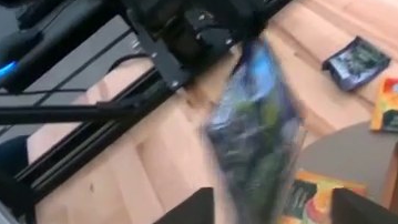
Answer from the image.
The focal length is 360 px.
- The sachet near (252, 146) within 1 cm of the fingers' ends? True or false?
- False.
